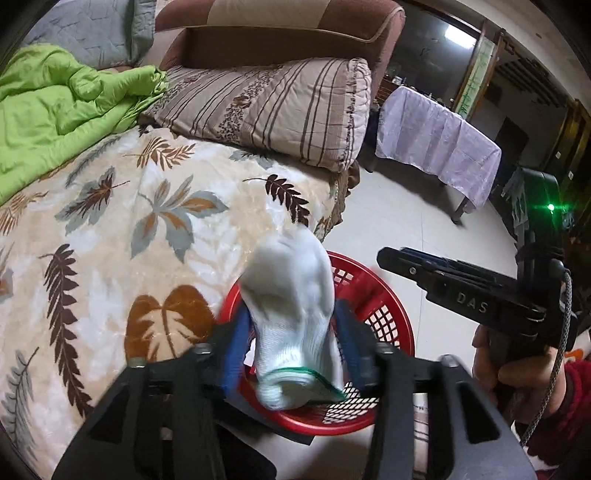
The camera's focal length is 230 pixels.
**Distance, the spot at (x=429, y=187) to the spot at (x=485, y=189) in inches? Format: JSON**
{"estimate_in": 25.6}

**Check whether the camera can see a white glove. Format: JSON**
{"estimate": true}

